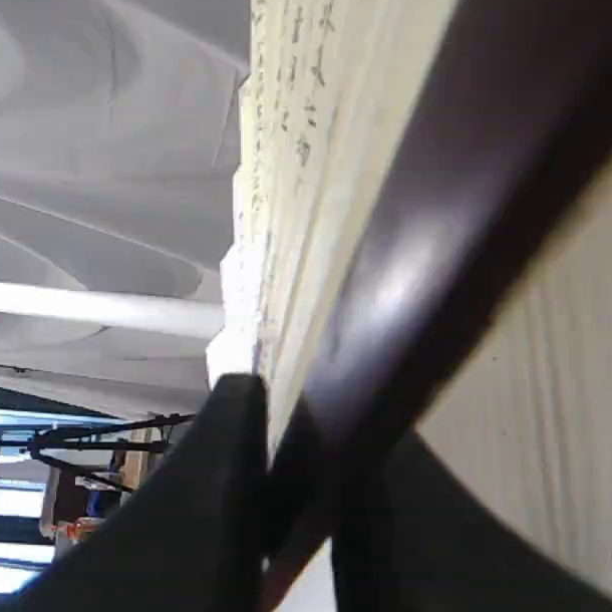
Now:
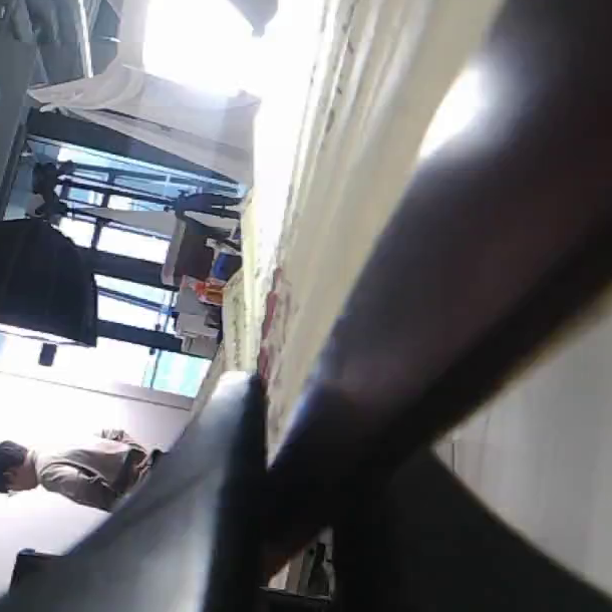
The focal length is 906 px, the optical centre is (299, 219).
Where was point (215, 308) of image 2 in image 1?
hidden
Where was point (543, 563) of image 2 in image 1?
on the gripper
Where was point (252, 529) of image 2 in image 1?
on the gripper
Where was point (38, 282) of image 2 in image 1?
out of view
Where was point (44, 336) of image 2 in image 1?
out of view
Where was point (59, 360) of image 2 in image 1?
out of view
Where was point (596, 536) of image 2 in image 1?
out of view
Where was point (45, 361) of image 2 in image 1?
out of view
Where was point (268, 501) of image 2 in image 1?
on the gripper
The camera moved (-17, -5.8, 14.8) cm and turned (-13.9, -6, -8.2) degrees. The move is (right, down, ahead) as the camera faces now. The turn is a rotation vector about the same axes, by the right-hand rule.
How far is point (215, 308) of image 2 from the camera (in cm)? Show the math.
Same point in image 1: hidden, so can't triangulate
Depth by eye ≈ 355.0 cm
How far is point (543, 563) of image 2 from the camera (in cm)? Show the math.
Same point in image 1: it moves with the camera, so can't triangulate
Depth by eye ≈ 7.2 cm
